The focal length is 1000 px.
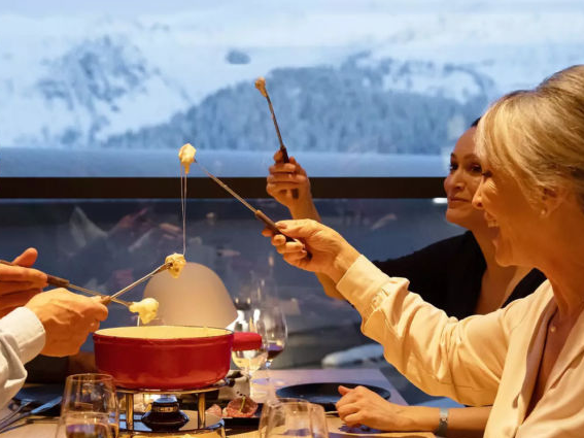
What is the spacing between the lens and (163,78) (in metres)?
3.92

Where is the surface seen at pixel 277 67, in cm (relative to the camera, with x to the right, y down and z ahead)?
(-6, -60, 397)

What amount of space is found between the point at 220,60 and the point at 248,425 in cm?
199

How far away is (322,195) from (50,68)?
1199mm

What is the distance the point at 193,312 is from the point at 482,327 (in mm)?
753

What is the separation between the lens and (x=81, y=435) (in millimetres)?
1426

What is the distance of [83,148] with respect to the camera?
3872 mm

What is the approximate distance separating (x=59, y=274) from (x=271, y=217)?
866 millimetres

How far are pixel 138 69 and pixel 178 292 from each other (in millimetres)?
1628

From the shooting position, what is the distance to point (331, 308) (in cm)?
406

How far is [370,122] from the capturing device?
4080mm

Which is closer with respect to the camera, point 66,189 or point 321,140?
point 66,189

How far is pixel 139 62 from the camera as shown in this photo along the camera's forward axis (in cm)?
390

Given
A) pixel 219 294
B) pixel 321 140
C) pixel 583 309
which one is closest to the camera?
pixel 583 309

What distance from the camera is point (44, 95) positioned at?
3837 mm

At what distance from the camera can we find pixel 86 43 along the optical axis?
386 cm

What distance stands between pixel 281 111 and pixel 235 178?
0.56m

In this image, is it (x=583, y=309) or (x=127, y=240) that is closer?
(x=583, y=309)

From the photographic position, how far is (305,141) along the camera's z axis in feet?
13.2

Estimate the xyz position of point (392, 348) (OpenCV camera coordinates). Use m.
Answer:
(0.22, 0.28, 2.20)

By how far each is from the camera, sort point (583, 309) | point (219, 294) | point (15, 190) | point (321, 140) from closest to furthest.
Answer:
point (583, 309)
point (219, 294)
point (15, 190)
point (321, 140)

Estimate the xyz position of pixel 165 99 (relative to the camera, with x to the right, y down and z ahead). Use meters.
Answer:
(-0.50, -0.47, 3.93)

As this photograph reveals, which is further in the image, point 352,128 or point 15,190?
point 352,128
